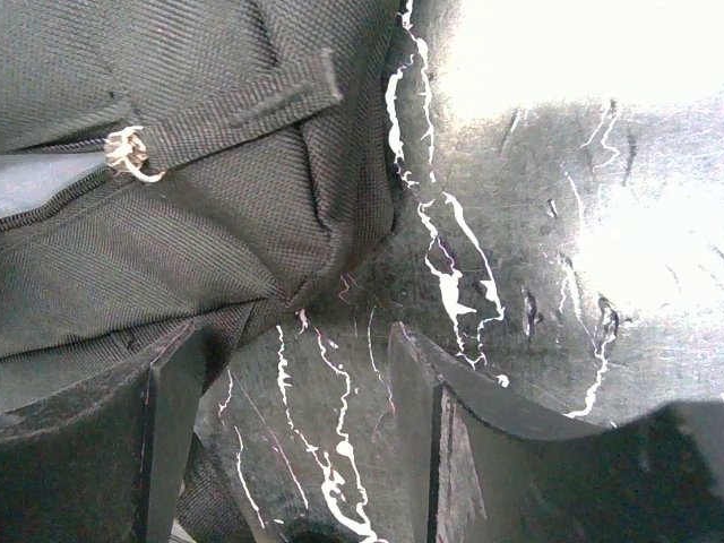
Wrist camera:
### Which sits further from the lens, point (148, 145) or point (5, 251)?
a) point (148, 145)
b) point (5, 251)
b

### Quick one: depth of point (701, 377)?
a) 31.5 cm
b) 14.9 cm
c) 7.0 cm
b

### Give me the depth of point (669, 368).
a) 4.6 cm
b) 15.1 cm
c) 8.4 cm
b

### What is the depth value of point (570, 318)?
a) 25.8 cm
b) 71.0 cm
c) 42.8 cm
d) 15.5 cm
d

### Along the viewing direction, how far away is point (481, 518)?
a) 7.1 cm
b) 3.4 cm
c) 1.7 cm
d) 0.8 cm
a

